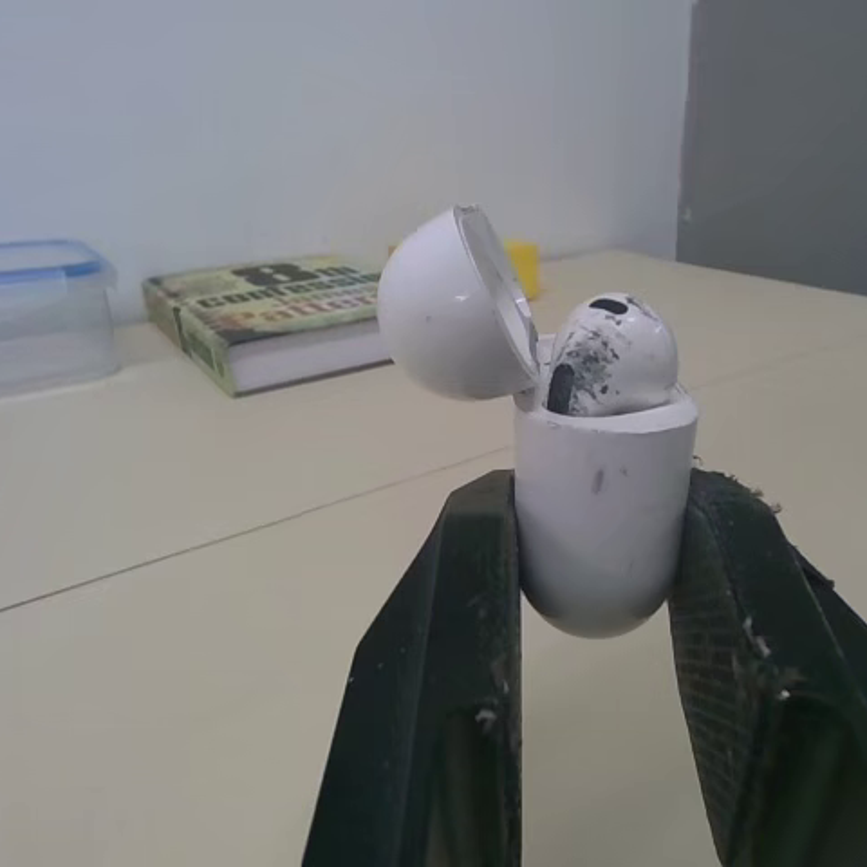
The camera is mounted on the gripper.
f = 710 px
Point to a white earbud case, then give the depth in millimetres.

[602, 515], 75mm

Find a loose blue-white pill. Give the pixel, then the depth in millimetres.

Not in view

